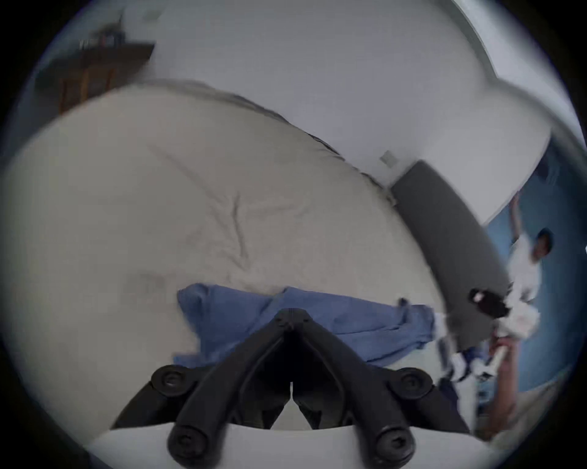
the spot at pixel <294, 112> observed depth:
95 centimetres
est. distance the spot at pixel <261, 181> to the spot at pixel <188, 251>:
24 centimetres
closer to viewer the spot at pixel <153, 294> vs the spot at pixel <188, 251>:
the spot at pixel <153, 294>
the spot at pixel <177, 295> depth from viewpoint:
14 centimetres
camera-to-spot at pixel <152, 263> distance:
14 centimetres
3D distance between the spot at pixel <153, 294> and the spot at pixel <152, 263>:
3 centimetres
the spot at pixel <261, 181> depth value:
37 centimetres
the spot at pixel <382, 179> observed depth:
144 centimetres
